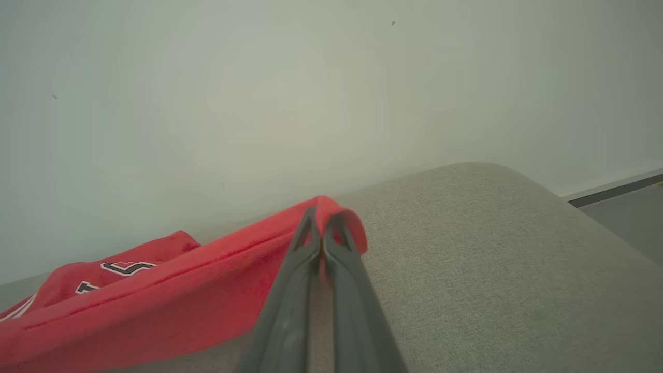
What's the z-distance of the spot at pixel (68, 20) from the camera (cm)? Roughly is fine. 36 cm
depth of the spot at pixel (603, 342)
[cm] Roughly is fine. 17 cm
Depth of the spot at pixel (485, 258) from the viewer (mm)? 250 mm
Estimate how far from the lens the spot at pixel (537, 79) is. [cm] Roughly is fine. 48 cm
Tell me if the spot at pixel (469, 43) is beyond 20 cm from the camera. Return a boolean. true
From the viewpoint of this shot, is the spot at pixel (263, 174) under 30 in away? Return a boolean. true
